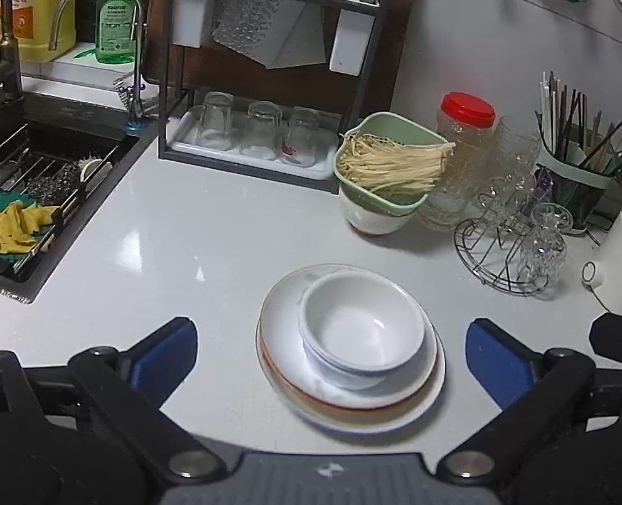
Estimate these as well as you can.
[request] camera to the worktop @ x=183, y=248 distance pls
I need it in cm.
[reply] Looks like 57.3 centimeters.
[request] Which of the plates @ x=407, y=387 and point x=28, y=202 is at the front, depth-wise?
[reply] That's the plates @ x=407, y=387.
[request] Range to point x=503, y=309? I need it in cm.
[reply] It's 59.7 centimeters away.
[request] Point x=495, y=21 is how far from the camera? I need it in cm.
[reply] It's 64.7 centimeters away.
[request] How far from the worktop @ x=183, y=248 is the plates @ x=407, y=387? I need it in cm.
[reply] About 31.7 centimeters.
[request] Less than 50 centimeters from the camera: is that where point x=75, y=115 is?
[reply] nope
